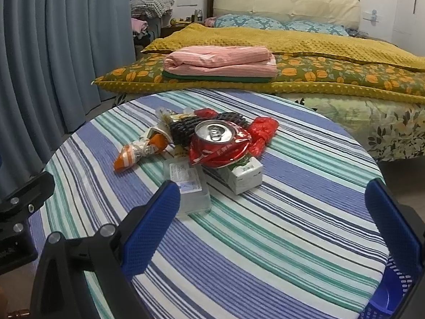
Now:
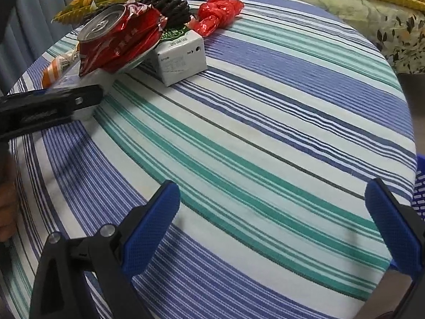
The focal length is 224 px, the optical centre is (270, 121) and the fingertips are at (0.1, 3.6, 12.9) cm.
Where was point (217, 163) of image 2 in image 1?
[280, 247]
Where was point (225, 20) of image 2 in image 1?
[268, 140]
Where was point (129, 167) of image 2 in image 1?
[222, 248]
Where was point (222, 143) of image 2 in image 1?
[281, 236]
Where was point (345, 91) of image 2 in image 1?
[350, 201]
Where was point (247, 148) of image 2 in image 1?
[295, 238]
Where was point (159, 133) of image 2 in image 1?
[240, 228]
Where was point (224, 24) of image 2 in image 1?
[267, 142]
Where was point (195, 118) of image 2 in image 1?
[261, 219]
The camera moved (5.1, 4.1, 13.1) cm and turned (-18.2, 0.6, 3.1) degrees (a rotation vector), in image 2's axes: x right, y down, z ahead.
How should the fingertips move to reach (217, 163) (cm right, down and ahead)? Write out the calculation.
Same point in image 1: (280, 247)
Lens distortion: noticeable, but triangulation still works here
Corrected for the turn = (280, 247) rotated by (18.2, -0.6, -3.1) degrees = (281, 165)
Disparity in x = 281 − 217 = 64 px
Pixels from centre = 281 − 270 = 11 px
Depth = (focal length × move right − pixels from centre × move ahead) / disparity = (224 × 5.1 − 11 × 13.1) / 64 = (1142.4 − 144.1) / 64 = 998.3 / 64 = 15.6 cm
Right of the camera = (x − centre x) × depth / focal length = (217 − 270) × 15.6 / 224 = -3.7 cm
Down from the camera = (y − centre y) × depth / focal length = (163 − 121) × 15.6 / 224 = 2.9 cm
From the fingertips = (right, down, depth) − fingertips = (-3.7, 2.9, 15.6) − (0.1, 3.6, 12.9) = (-3.8, -0.7, 2.7) cm
Between the fingers? no
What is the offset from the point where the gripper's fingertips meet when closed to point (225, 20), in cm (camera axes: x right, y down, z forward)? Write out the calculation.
Same point in image 1: (268, 140)
Lens distortion: too large to triangulate
Depth by eye ≈ 27.6 cm
Right of the camera ≈ -6.2 cm
Down from the camera ≈ -13.7 cm
From the fingertips = (right, down, depth) − fingertips = (-6.2, -13.7, 27.6) − (0.1, 3.6, 12.9) = (-6.3, -17.3, 14.7) cm
Between the fingers? no
